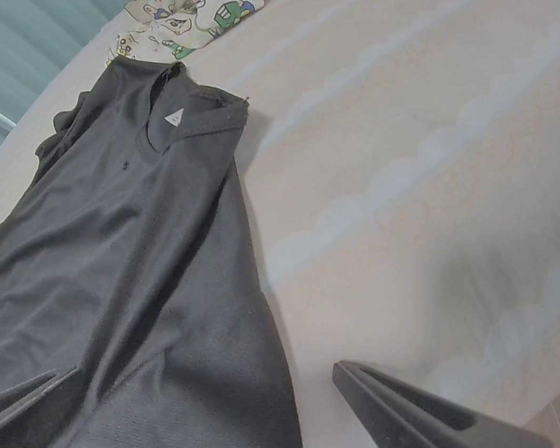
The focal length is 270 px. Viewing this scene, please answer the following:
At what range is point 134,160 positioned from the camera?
201 millimetres

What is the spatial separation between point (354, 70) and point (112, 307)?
201 mm

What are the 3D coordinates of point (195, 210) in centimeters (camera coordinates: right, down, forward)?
(-4.3, -0.7, 13.7)

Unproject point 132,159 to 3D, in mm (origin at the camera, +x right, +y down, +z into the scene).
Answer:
(-120, -55, 204)

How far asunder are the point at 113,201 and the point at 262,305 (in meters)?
0.153

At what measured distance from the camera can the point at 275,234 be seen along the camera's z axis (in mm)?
130

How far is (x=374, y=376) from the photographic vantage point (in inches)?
3.24

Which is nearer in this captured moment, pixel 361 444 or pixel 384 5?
pixel 361 444

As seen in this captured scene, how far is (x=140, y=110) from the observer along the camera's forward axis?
23.8cm

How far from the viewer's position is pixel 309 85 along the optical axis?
172 mm

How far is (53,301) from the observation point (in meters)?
0.160

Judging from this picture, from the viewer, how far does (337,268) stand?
0.373 feet

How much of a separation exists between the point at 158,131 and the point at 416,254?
20.4 centimetres

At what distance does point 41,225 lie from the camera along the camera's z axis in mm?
226

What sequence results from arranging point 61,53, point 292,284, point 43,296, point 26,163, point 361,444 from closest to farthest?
point 361,444 → point 292,284 → point 43,296 → point 26,163 → point 61,53

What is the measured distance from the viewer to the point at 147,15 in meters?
0.307

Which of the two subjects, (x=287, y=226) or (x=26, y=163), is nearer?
(x=287, y=226)

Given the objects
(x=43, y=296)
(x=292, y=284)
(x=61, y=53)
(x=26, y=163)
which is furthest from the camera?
(x=61, y=53)

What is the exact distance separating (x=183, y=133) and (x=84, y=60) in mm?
865

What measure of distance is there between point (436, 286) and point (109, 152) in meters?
0.271

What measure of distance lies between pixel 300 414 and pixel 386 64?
0.186 metres

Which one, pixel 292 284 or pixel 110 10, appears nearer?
pixel 292 284

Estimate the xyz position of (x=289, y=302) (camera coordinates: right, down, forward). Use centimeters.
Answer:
(0.5, 3.2, 11.3)
